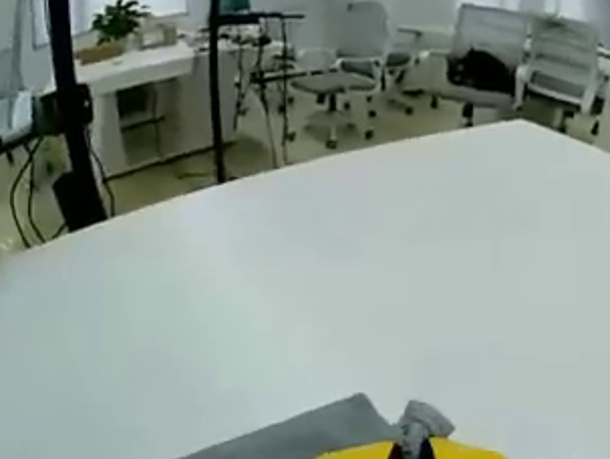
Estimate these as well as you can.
depth check: the spot at pixel (343, 439) vs the spot at pixel (548, 97), which is farther
[1] the spot at pixel (548, 97) [2] the spot at pixel (343, 439)
-> 1
depth check: the spot at pixel (584, 127) vs the spot at pixel (317, 13), which is farther
[1] the spot at pixel (584, 127) [2] the spot at pixel (317, 13)
-> 2
depth check: the spot at pixel (606, 232) vs the spot at pixel (176, 1), which is farther
[1] the spot at pixel (176, 1) [2] the spot at pixel (606, 232)
-> 1
Using depth, how far is the spot at pixel (606, 232) from the spot at pixel (176, 1)?
[1] 4.3 m [2] 2.1 m [3] 3.0 m
-> 1
Find the distance between the spot at pixel (250, 123) and the camera.
[1] 3.1 m [2] 6.0 m
-> 1
Distance from the spot at pixel (250, 123) to the spot at pixel (548, 97)?
[1] 1.4 m [2] 2.1 m
-> 2
